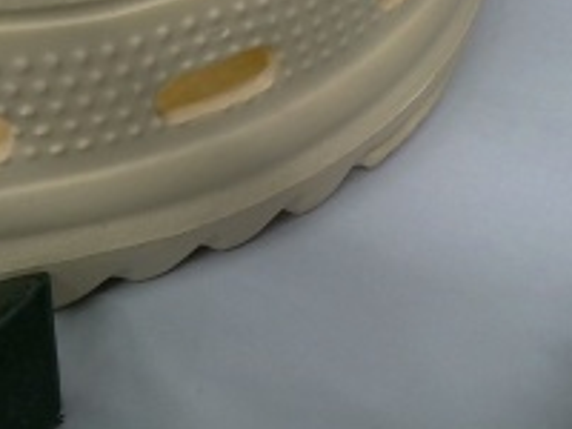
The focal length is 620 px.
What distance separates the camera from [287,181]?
0.107 meters

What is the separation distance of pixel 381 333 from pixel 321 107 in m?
0.041

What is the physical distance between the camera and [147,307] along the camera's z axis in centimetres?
11.2

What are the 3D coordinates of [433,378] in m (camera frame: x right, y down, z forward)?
(0.025, 0.028, 0.105)

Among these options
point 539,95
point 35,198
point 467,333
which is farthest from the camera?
point 539,95

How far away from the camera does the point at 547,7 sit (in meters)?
0.146

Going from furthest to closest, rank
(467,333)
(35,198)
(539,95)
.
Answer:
1. (539,95)
2. (467,333)
3. (35,198)

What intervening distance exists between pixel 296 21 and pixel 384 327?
0.054 m

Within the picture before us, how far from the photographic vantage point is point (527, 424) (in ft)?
0.332

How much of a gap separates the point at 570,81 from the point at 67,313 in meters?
0.114

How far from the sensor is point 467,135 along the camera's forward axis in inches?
5.08

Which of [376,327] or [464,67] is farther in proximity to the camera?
[464,67]

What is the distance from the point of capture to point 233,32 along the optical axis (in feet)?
0.279

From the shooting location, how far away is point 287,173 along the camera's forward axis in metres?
0.106

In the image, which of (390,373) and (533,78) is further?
(533,78)

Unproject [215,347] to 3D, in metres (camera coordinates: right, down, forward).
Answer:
(-0.012, 0.024, 0.109)

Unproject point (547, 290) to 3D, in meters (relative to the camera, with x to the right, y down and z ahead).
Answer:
(0.048, 0.014, 0.112)

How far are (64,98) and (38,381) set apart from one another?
0.121 ft

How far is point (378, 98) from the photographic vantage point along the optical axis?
108 millimetres

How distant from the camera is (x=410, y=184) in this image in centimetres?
12.4

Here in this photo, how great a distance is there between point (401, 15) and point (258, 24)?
0.098 feet

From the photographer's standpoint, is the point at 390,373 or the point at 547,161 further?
the point at 547,161

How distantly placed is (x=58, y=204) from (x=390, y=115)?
5.9 cm
